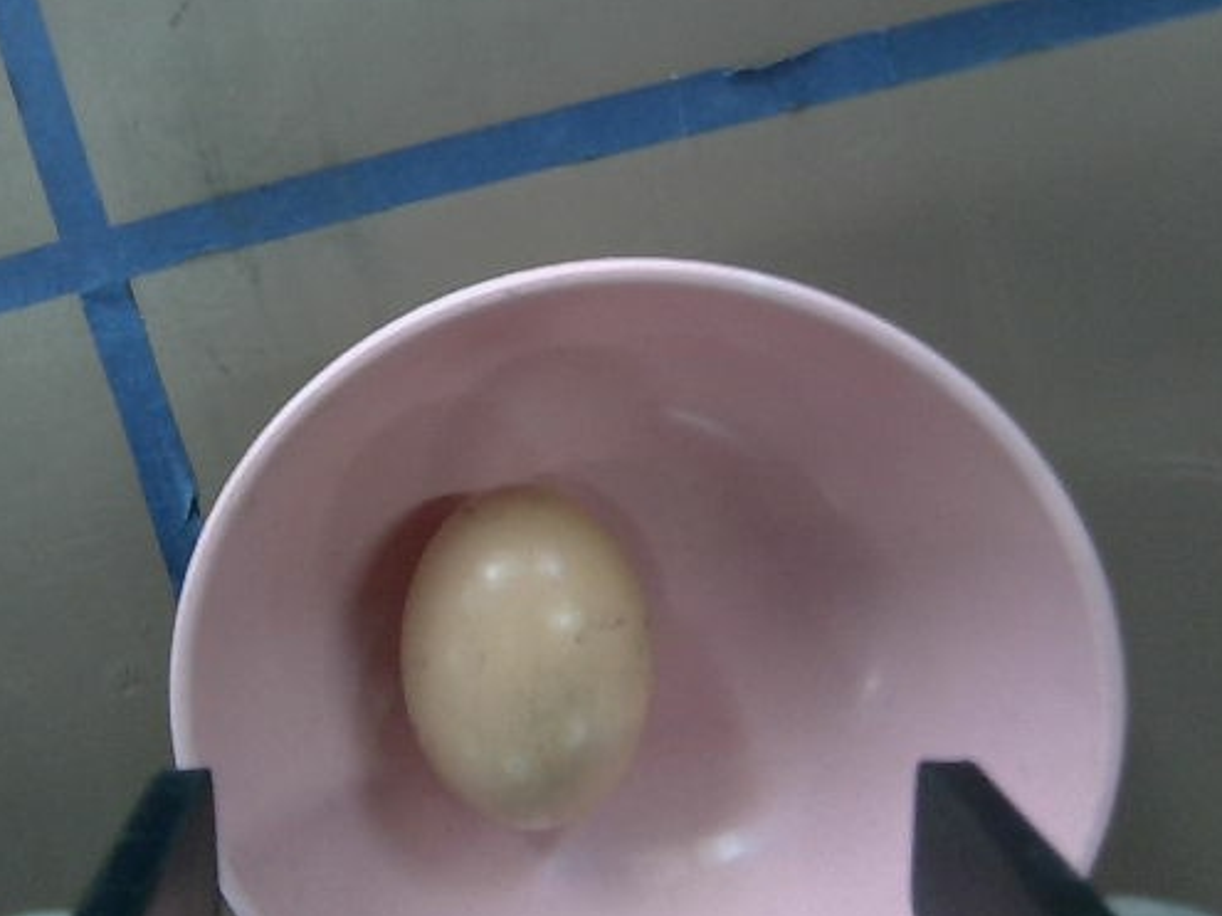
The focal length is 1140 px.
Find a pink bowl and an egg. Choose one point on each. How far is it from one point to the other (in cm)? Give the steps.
Pink bowl: at (882, 598), depth ≈ 19.3 cm
Egg: at (524, 623), depth ≈ 18.5 cm
Gap across the image ≈ 6.1 cm
Depth gap = 19.3 - 18.5 = 0.8 cm
Distance = √(gap across the image² + depth gap²) = √(6.1² + 0.8²) = 6.2 cm
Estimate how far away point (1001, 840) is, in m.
0.123
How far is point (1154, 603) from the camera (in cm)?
20.8
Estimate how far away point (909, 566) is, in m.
0.185
